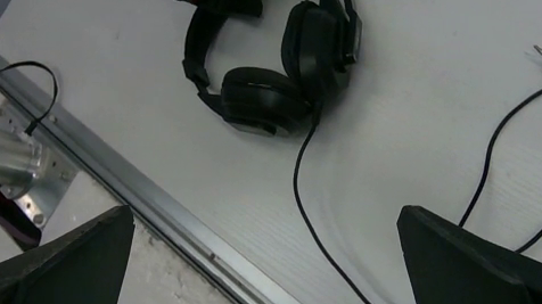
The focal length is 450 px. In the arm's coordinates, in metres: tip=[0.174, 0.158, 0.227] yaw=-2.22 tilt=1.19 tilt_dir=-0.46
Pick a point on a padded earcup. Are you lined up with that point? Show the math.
Padded earcup: at (293, 32)
Going straight down, the gripper lands at: (396, 255)
Gap right in the picture ≈ -0.055 m
Gap up in the picture ≈ 0.178 m
Picture right, in the arm's axes = (cos(yaw), sin(yaw)) = (cos(-2.22), sin(-2.22)) = (-0.605, -0.797)
Picture up, in the arm's axes = (-sin(yaw), cos(yaw)) = (0.797, -0.605)
Move = gap right × picture right + gap up × picture up = -0.055 × (-0.605, -0.797) + 0.178 × (0.797, -0.605) = (0.175, -0.064) m
Goal = tip + move = (0.174, 0.158) + (0.175, -0.064) = (0.349, 0.094) m
Length of the move = √(0.175² + (-0.064)²) = 0.186 m
Lined up (within 0.02 m)? 0.186 ≥ 0.02, so no
